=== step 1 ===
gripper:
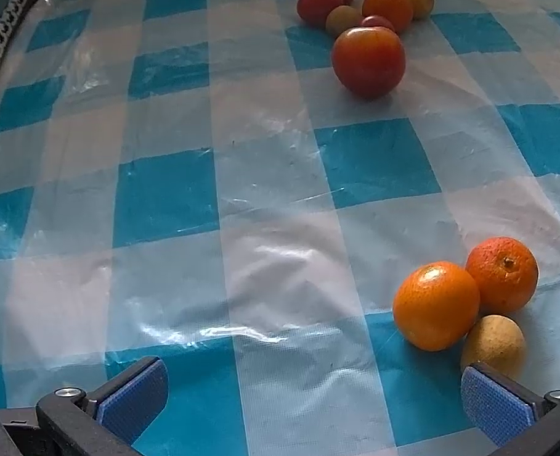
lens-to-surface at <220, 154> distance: 24.6 cm
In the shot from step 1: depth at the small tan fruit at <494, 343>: 15.1 cm
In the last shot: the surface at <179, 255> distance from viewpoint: 21.1 cm
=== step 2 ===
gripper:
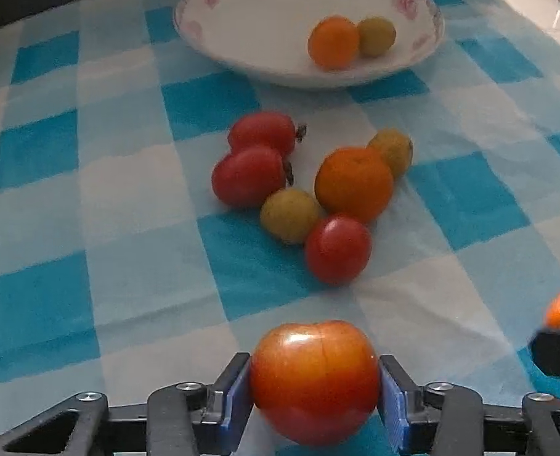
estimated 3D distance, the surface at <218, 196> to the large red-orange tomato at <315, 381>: 11.5 cm
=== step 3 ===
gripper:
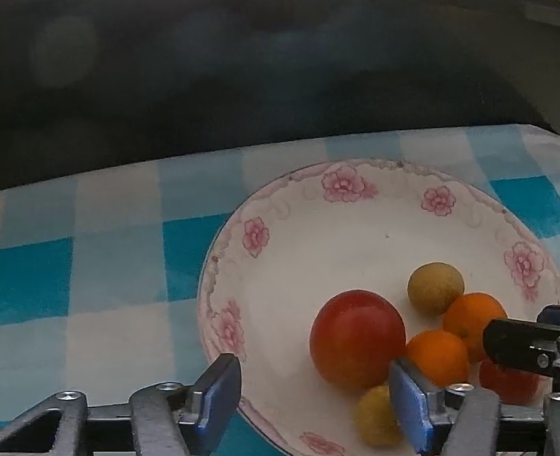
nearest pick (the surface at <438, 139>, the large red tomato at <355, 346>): the large red tomato at <355, 346>
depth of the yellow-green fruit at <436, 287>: 20.8 cm
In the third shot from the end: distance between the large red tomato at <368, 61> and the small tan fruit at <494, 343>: 16.2 cm
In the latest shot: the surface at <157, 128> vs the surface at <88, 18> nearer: the surface at <88, 18>
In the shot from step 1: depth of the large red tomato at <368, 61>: 23.9 cm
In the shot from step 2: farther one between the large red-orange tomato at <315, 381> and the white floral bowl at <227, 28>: the white floral bowl
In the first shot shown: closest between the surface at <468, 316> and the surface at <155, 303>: the surface at <468, 316>
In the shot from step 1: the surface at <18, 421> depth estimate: 8.5 cm
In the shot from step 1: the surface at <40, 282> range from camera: 20.6 cm
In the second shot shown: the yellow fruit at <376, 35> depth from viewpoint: 27.5 cm
